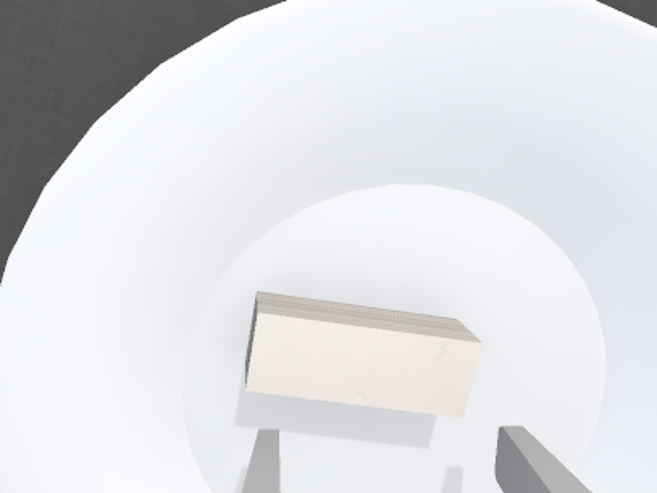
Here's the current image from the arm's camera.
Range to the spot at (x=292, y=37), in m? About 0.114 m from the camera.
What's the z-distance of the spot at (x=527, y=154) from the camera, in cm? Approximately 13.8 cm.
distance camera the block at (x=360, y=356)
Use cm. Its depth is about 13.1 cm.
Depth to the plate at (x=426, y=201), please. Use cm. Around 14.3 cm.
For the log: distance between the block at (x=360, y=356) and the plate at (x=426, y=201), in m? Roughly 0.042 m in a straight line.
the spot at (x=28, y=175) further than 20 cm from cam no
